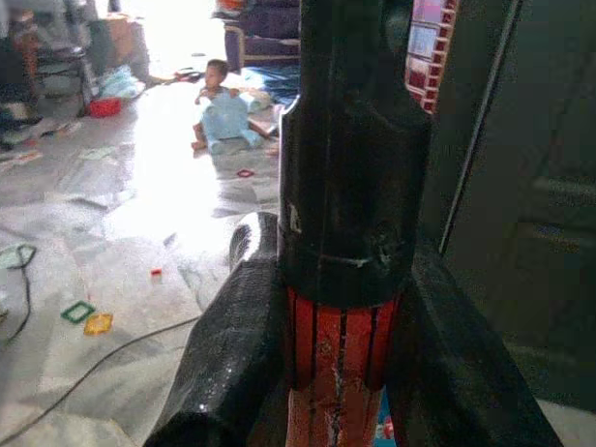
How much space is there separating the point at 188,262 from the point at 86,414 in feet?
1.973

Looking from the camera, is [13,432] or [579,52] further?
[13,432]

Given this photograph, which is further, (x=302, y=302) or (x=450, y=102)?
(x=450, y=102)

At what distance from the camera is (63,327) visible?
46.27 inches

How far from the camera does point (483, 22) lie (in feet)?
1.987

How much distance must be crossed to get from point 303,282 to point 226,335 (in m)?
0.015

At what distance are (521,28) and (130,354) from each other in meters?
1.178

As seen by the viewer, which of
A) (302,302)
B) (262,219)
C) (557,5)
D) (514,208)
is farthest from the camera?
(514,208)

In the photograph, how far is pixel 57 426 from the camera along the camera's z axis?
3.057 feet

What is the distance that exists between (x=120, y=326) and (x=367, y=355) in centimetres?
127.7

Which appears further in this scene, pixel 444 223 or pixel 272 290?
pixel 444 223

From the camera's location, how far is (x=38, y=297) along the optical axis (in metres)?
1.272

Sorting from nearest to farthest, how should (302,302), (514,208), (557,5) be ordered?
(302,302), (557,5), (514,208)

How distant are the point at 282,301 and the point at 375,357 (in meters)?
0.020

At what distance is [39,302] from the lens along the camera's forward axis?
1256 mm

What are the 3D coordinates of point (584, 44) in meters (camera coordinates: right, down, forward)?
(0.457, -0.285, 0.617)

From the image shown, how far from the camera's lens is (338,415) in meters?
0.079

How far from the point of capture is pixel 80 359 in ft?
3.568

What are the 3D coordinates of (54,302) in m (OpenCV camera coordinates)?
(-0.774, 0.251, 1.259)

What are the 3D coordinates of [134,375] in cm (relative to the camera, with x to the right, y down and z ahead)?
(-43.4, 40.5, 105.1)

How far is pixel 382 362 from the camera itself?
0.074m

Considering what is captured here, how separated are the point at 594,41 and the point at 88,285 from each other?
1.462 metres

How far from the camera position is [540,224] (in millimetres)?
795
